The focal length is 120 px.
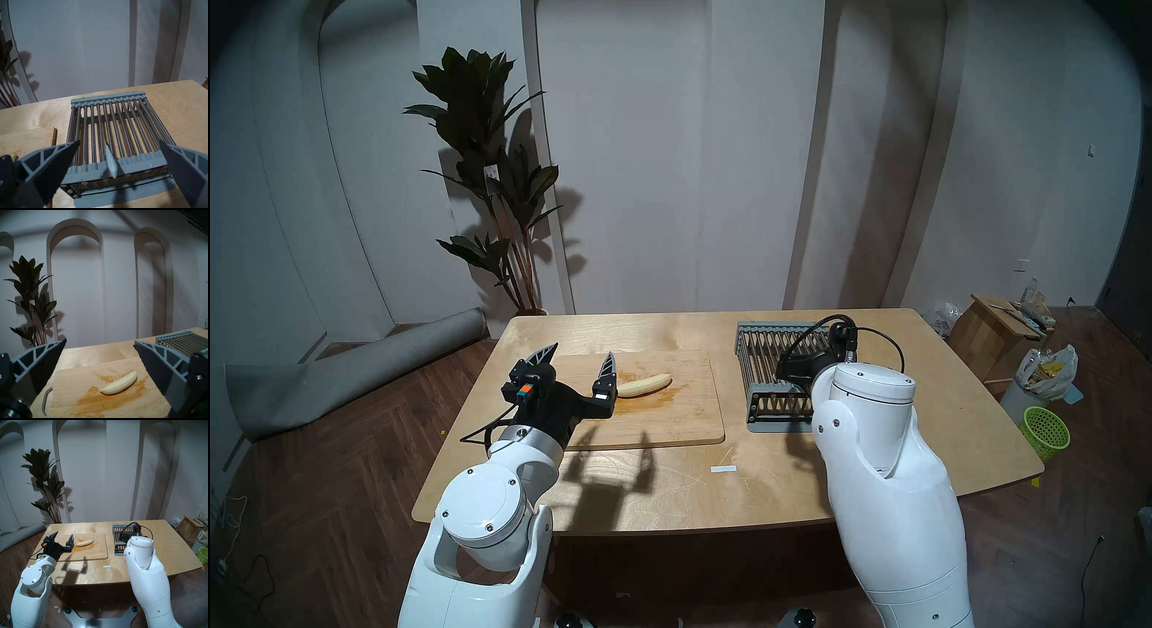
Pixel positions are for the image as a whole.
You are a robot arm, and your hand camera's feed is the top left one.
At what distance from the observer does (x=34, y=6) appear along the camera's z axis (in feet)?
3.686

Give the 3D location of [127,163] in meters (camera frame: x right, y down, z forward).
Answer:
(0.035, 0.094, 0.181)

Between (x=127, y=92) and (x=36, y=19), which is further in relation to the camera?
(x=36, y=19)

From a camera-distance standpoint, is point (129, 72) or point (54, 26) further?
point (129, 72)

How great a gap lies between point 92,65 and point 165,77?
3.996 ft

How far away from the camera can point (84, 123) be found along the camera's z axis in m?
0.273

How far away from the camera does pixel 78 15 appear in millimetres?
1262

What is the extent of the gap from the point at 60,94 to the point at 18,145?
4.995 feet

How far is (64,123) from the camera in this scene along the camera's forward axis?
39.9 centimetres

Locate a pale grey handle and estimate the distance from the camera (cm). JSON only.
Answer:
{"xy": [111, 165], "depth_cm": 14.0}

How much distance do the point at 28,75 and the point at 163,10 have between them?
1.920 meters

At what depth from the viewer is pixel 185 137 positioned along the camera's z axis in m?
0.298

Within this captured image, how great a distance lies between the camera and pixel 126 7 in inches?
44.17

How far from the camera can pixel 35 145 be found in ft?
1.032

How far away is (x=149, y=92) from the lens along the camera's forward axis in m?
0.503

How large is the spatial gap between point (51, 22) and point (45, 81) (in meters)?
0.724

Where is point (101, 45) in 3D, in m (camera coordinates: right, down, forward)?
(-0.030, -0.644, 1.327)

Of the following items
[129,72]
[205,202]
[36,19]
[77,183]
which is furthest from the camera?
[129,72]

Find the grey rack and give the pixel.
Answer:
(116, 121)
